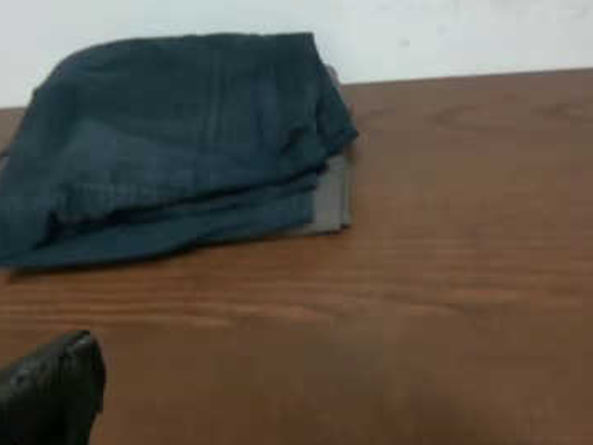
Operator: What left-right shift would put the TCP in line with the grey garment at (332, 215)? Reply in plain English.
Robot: Centering the tool tip on the grey garment at (332, 215) calls for a sideways translation of 0.02 metres to the left.
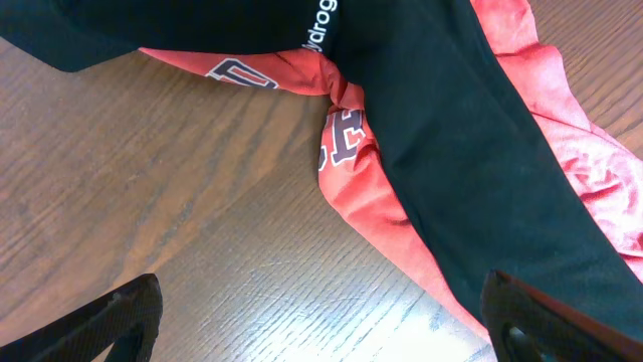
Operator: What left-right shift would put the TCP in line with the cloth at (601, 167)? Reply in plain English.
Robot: Centering the tool tip on the cloth at (601, 167) calls for a sideways translation of 0.22 metres to the right.
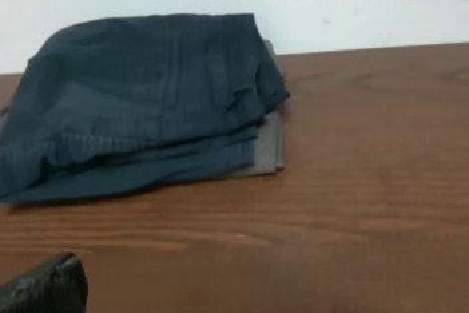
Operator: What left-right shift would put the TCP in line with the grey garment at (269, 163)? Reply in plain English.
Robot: Centering the tool tip on the grey garment at (269, 163) calls for a sideways translation of 0.02 metres to the left.
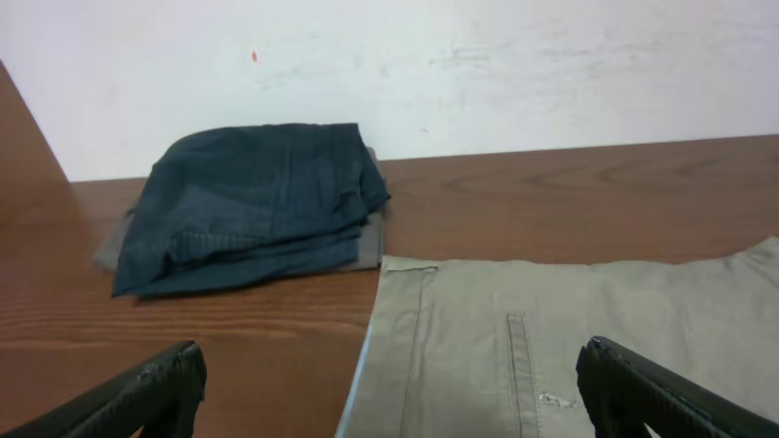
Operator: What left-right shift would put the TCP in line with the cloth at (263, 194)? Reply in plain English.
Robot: Centering the tool tip on the cloth at (263, 194) calls for a sideways translation of 0.14 metres to the left.
